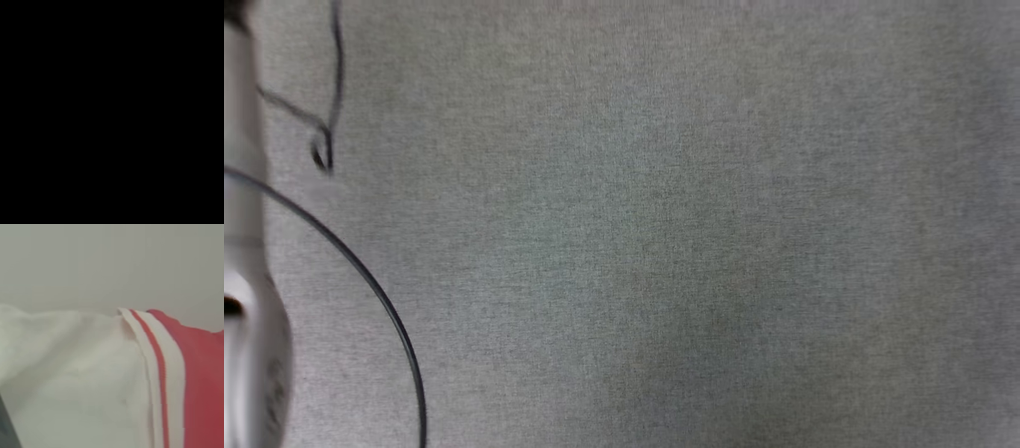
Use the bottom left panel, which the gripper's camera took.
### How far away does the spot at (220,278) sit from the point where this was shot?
approx. 334 millimeters

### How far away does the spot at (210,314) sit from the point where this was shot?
approx. 344 millimeters

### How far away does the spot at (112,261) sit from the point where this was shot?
approx. 299 millimeters

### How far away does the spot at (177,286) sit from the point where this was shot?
approx. 324 millimeters

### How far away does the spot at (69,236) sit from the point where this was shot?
approx. 279 millimeters

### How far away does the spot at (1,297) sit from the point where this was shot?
approx. 279 millimeters

